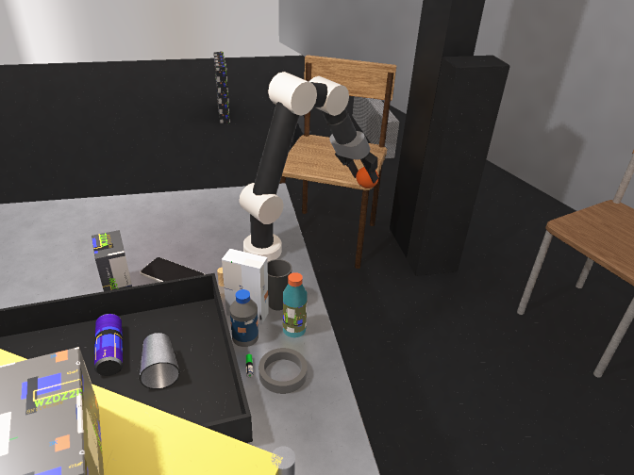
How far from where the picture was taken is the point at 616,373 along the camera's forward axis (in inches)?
78.75

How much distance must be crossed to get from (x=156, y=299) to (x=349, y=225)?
1691mm

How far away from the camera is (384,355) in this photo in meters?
2.021

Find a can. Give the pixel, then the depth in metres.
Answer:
(108, 345), 1.017 metres

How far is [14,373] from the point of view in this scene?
314 millimetres

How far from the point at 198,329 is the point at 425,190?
54.22 inches

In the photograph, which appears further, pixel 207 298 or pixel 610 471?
pixel 610 471

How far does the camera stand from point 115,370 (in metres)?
1.013

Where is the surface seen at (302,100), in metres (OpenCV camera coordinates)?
(-0.034, -0.311, 1.164)

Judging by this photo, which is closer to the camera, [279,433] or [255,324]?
[279,433]

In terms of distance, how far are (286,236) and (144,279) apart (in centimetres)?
40.1

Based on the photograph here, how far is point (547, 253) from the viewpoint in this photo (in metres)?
2.617

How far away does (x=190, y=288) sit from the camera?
117.9 cm

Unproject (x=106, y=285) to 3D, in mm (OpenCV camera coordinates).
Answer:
(-474, 107, 1139)

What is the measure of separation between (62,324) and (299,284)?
0.541 metres

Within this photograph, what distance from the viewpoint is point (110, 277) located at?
3.719 feet

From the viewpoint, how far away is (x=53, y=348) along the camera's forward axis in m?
1.073

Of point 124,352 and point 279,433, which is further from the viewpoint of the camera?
point 124,352

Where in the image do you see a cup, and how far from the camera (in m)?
(277, 282), 1.138 m
